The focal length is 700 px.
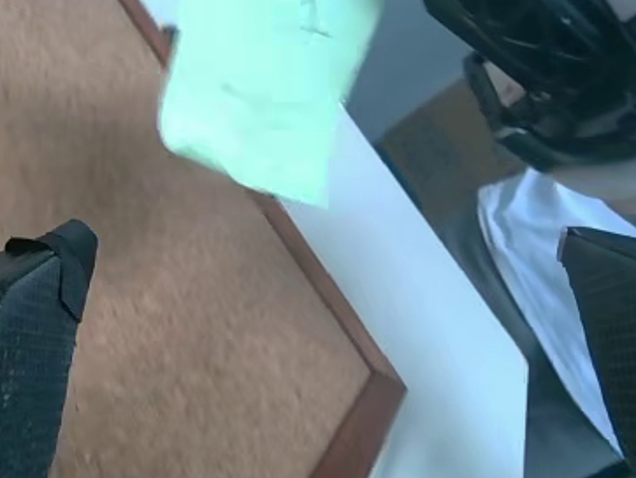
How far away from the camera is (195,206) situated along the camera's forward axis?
0.818ft

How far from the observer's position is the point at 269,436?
0.206 meters

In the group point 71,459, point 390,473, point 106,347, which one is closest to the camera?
point 71,459

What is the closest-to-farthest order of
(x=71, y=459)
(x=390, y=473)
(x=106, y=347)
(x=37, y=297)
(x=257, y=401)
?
1. (x=37, y=297)
2. (x=71, y=459)
3. (x=106, y=347)
4. (x=257, y=401)
5. (x=390, y=473)

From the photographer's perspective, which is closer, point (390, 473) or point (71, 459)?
point (71, 459)

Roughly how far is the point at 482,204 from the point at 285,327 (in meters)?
0.817

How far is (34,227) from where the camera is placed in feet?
0.562

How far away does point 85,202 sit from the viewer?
0.639 feet

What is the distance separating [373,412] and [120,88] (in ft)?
0.521

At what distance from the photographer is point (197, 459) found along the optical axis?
175mm

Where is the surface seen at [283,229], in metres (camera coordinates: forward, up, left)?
(0.302, 0.004, 0.015)

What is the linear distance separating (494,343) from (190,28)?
78.5 centimetres

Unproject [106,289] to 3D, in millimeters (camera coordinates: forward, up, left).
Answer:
(182, -13, 56)

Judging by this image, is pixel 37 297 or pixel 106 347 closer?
pixel 37 297

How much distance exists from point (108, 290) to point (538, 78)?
4.94 inches

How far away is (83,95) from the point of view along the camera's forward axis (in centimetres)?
22.7

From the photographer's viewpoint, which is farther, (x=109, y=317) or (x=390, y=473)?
(x=390, y=473)

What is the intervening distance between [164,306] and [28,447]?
0.398ft

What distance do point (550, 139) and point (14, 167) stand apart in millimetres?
149

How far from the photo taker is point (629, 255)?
89mm

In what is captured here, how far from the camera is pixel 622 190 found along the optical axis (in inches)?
8.00

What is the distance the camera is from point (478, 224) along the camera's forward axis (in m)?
1.029

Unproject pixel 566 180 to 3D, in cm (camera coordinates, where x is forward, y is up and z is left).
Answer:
(21.1, 1.8, -7.4)
